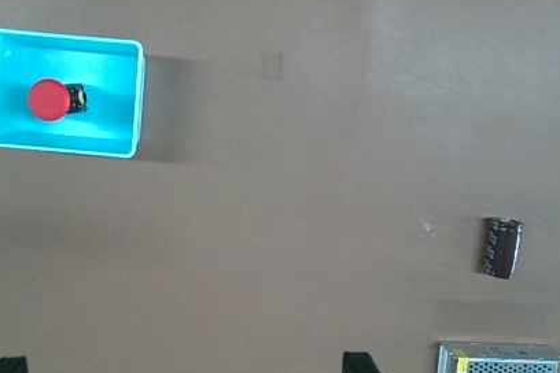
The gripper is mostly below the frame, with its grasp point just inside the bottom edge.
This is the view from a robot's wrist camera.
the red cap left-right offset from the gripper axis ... left 15 centimeters
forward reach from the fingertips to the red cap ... 33 centimeters
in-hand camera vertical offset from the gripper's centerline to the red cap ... up 10 centimeters
